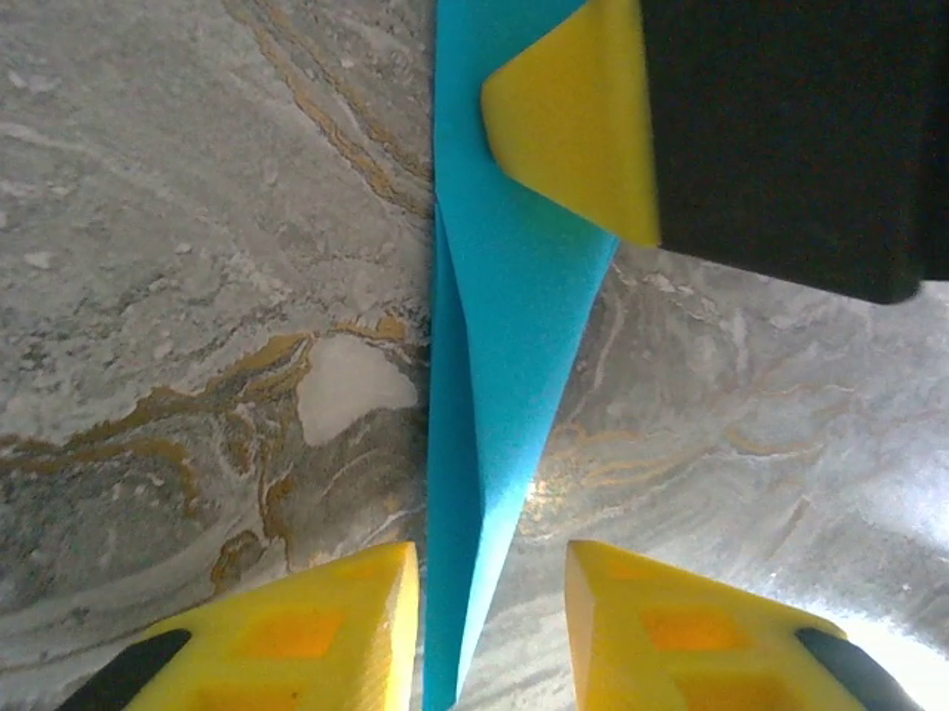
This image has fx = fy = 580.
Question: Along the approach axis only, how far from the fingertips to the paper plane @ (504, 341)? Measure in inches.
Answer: about 1.4 in

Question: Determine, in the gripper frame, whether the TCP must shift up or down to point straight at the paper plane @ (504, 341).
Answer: up

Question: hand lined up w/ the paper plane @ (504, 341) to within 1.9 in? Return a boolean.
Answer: true

